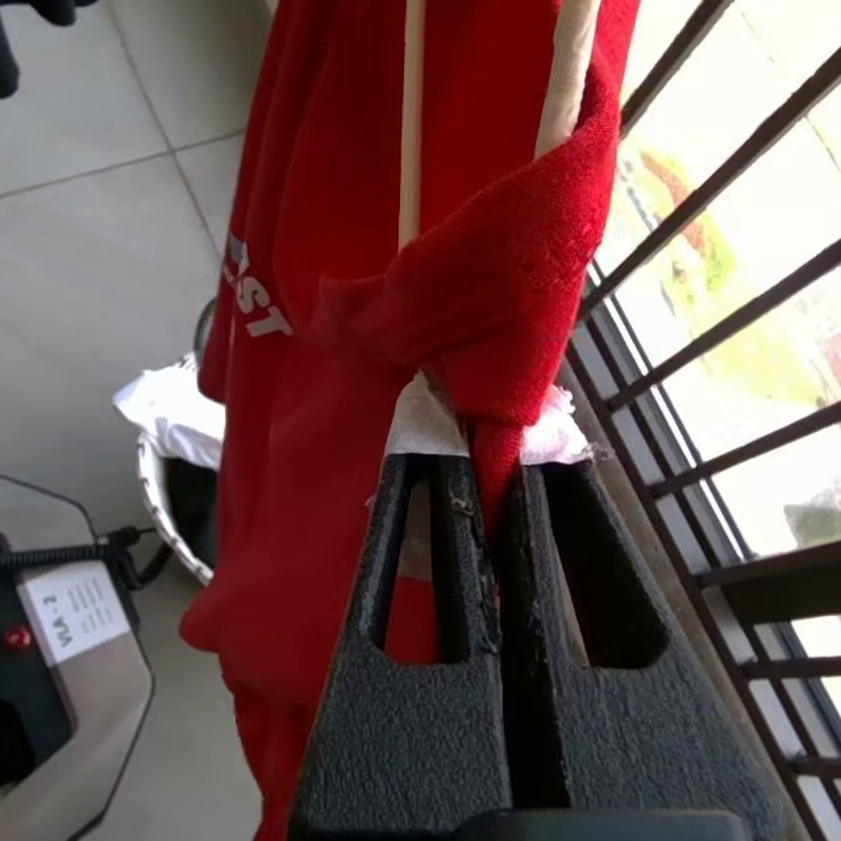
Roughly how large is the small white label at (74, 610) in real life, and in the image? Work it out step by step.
Real size ~ 10.0 cm
Edge pixels: (58, 567), (89, 648)
Apparent size = sqrt((89 - 58)**2 + (648 - 567)**2) = 87 px
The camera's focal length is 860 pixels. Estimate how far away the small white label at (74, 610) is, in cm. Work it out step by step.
Depth = focal length * real size / apparent size = 860 * 10.0 / 87 = 98.9 cm
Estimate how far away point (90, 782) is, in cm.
87.6
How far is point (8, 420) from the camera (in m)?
1.241
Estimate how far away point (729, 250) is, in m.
0.885
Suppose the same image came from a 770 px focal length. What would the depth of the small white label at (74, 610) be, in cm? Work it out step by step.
Depth = focal length * real size / apparent size = 770 * 10.0 / 87 = 88.5 cm
